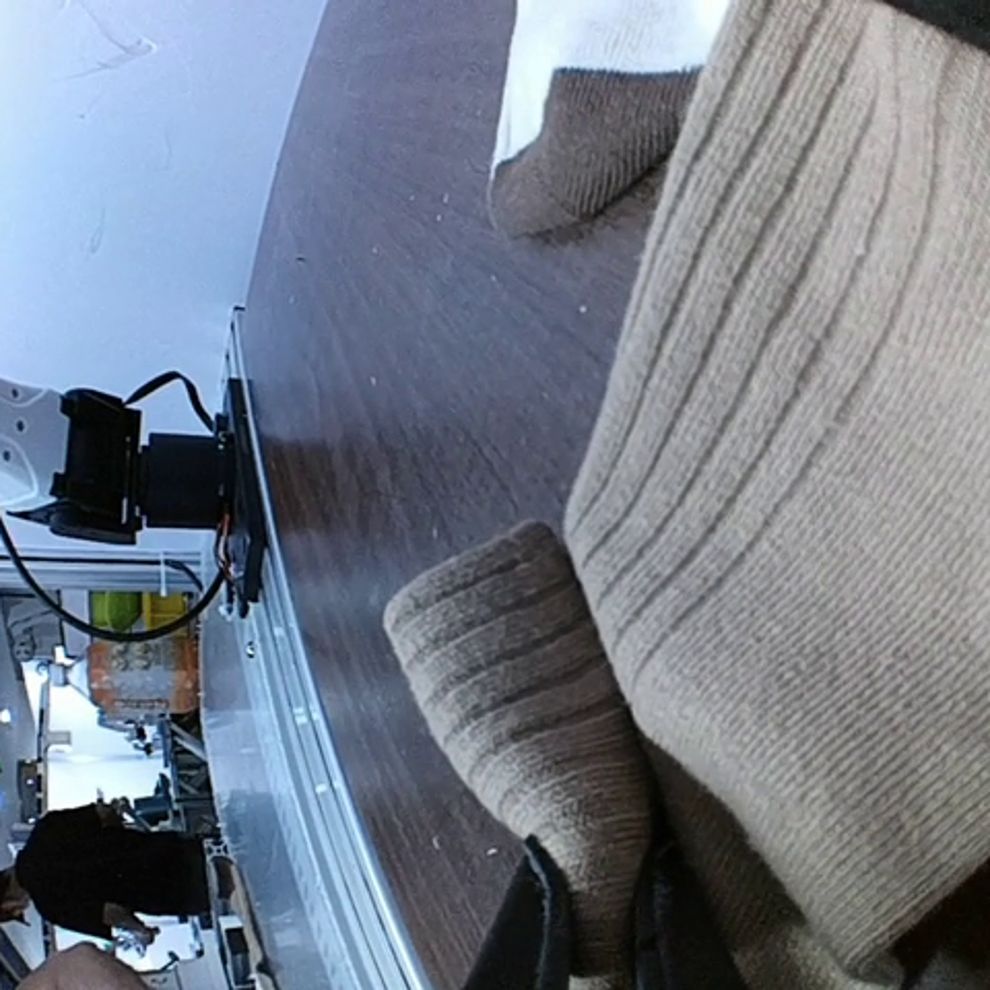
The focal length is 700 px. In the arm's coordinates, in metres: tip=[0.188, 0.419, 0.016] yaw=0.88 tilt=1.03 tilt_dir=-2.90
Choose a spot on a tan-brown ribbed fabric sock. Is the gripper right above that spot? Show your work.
Tan-brown ribbed fabric sock: pixel (493, 638)
Where the gripper would land: (653, 849)
Error right in the image ~ -0.007 m
Error up in the image ~ 0.034 m
Image right, in the arm's axes = (cos(yaw), sin(yaw)) = (cos(0.88), sin(0.88)) = (0.637, 0.771)
Image up, in the arm's axes = (-sin(yaw), cos(yaw)) = (-0.771, 0.637)
Move = error right * image right + error up * image up = -0.007 * (0.637, 0.771) + 0.034 * (-0.771, 0.637) = (-0.031, 0.016) m
Target = tip + move = (0.188, 0.419) + (-0.031, 0.016) = (0.157, 0.435) m
Length of the move = sqrt((-0.031)**2 + 0.016**2) = 0.035 m
Lined up (within 0.02 m)? 0.035 >= 0.02, so no
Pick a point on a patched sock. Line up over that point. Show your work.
Patched sock: pixel (605, 71)
Where the gripper would land: (653, 849)
Error right in the image ~ 0.009 m (measured in the arm's xy plane; from this camera angle, the point appears left of the landing spot)
Error up in the image ~ 0.121 m
Image right, in the arm's axes = (cos(yaw), sin(yaw)) = (cos(0.88), sin(0.88)) = (0.637, 0.771)
Image up, in the arm's axes = (-sin(yaw), cos(yaw)) = (-0.771, 0.637)
Move = error right * image right + error up * image up = 0.009 * (0.637, 0.771) + 0.121 * (-0.771, 0.637) = (-0.088, 0.084) m
Target = tip + move = (0.188, 0.419) + (-0.088, 0.084) = (0.100, 0.503) m
Length of the move = sqrt((-0.088)**2 + 0.084**2) = 0.122 m
Already lined up (within 0.02 m)? 0.122 >= 0.02, so no
